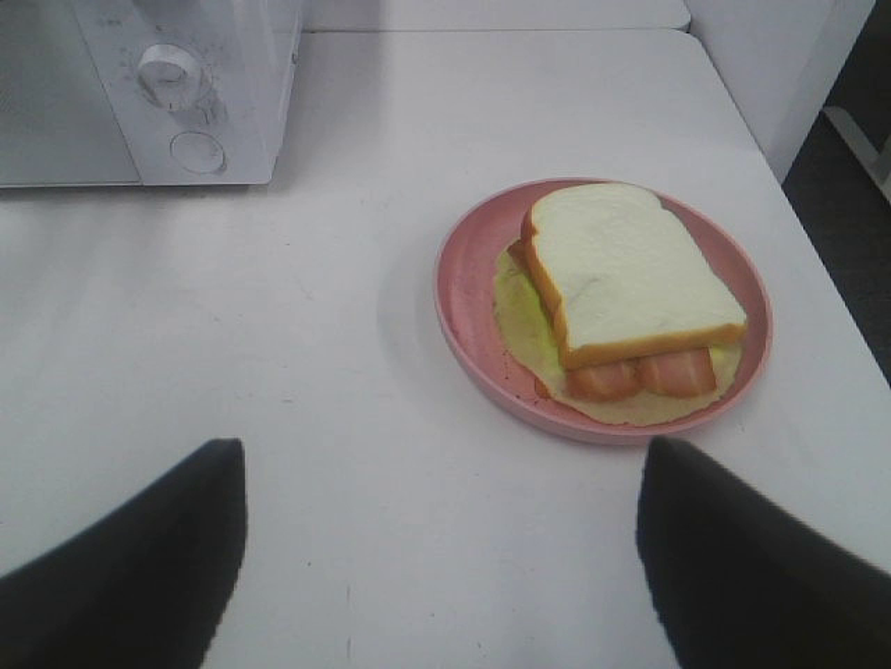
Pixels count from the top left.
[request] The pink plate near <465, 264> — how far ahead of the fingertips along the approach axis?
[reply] Roughly 34.6 cm.
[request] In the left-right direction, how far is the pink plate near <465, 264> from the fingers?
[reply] 2.1 cm right.
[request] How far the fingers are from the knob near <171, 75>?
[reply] Roughly 38.3 cm.
